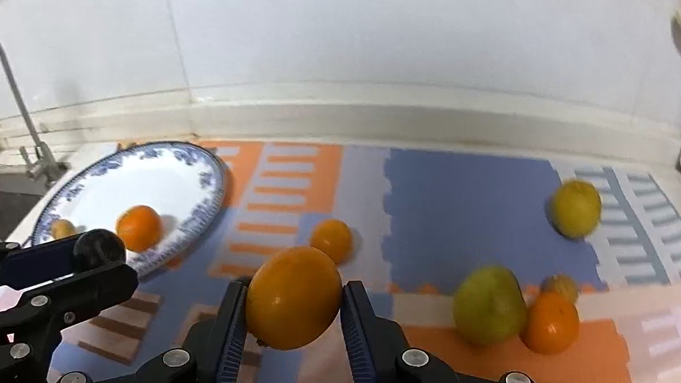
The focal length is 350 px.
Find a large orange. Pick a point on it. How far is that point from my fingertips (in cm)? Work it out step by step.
Where the fingertips would meet: at (297, 293), depth ~ 12.9 cm
Large orange: at (296, 289), depth ~ 10.6 cm
Ahead = object depth - fingertip depth = 10.6 - 12.9 = -2.3 cm
Right of the fingertips ~ 0.0 cm
Down from the fingertips ~ -0.8 cm
Distance = sqrt(ahead**2 + right**2 + down**2) = sqrt((-2.3)**2 + 0.0**2 + (-0.8)**2) = 2.4 cm
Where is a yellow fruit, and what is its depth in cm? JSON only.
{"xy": [573, 209], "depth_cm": 21.8}
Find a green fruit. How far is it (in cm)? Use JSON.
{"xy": [490, 310], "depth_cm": 16.5}
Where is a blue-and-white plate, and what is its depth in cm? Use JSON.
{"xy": [175, 178], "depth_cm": 35.6}
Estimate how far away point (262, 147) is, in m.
0.38
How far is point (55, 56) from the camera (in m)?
0.41
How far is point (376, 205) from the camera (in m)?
0.30
